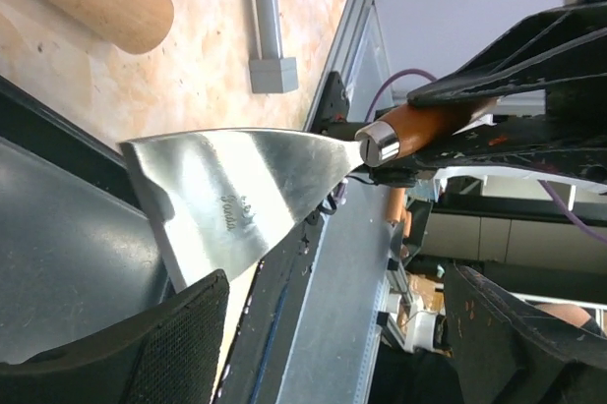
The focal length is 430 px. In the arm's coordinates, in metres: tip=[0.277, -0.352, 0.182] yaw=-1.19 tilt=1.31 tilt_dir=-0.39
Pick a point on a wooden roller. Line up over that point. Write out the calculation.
Wooden roller: pixel (125, 11)
Going straight down, the gripper lands at: (30, 247)
Error right in the image ≈ 0.027 m
Error up in the image ≈ 0.116 m
Image right, in the arm's axes = (cos(yaw), sin(yaw)) = (cos(-1.19), sin(-1.19)) = (0.372, -0.928)
Image up, in the arm's axes = (-sin(yaw), cos(yaw)) = (0.928, 0.372)
Move = error right × image right + error up × image up = 0.027 × (0.372, -0.928) + 0.116 × (0.928, 0.372) = (0.118, 0.018) m
New position = tip + move = (0.277, -0.352) + (0.118, 0.018) = (0.395, -0.334) m
Length of the move = √(0.118² + 0.018²) = 0.119 m
Lined up before moving (within 0.02 m)? 0.119 ≥ 0.02, so no
